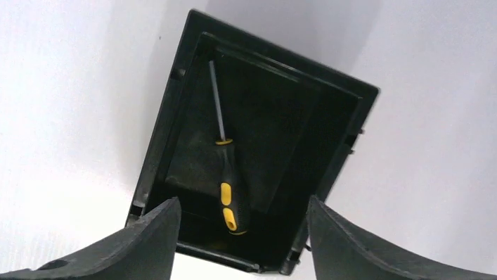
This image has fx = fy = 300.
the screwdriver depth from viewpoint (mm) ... 249
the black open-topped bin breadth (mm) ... 123
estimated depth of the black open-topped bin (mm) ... 248
